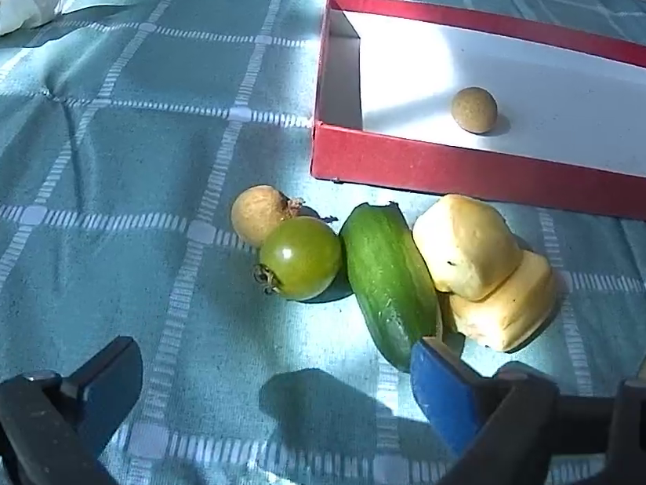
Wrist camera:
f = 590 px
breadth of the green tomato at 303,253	3.3 centimeters
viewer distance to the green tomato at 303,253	23.4 centimeters
